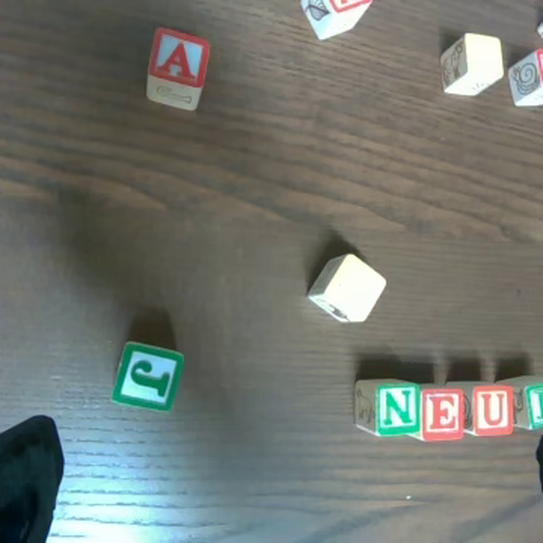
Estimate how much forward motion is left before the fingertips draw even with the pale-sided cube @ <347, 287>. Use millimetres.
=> about 183 millimetres
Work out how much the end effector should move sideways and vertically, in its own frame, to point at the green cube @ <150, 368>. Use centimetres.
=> 7.4 centimetres to the left / 8.1 centimetres down
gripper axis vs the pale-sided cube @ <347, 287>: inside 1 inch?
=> no
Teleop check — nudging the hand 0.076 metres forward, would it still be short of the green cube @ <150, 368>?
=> yes
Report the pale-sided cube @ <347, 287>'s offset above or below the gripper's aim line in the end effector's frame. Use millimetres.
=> 62 millimetres down
